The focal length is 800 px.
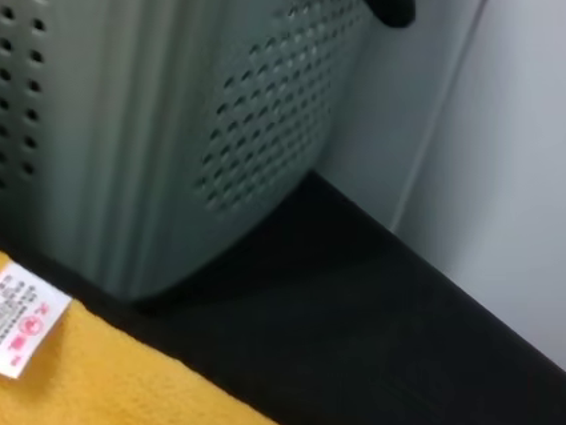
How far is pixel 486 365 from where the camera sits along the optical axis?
0.359 m

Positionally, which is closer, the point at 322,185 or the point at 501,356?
the point at 501,356

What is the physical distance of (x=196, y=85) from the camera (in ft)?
0.841

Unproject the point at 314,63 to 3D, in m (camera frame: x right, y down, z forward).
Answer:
(0.013, -0.062, 0.332)

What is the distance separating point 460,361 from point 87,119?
19.7cm

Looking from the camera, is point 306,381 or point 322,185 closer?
point 306,381

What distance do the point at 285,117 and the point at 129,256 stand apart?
8.9 centimetres

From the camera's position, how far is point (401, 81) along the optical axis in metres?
0.444

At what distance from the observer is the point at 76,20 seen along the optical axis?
0.236m

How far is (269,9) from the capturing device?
0.267m

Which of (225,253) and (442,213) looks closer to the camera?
(225,253)

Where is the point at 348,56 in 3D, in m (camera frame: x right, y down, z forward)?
(0.031, -0.074, 0.378)

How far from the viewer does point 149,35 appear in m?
0.236

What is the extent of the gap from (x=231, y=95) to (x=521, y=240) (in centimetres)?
20.9

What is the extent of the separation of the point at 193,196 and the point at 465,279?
0.207 meters

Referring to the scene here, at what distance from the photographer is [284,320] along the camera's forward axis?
13.56 inches

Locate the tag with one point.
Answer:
(5, 321)

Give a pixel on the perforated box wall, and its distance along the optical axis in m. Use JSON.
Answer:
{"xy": [129, 67], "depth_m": 0.243}

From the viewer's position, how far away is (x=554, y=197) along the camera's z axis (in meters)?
0.402
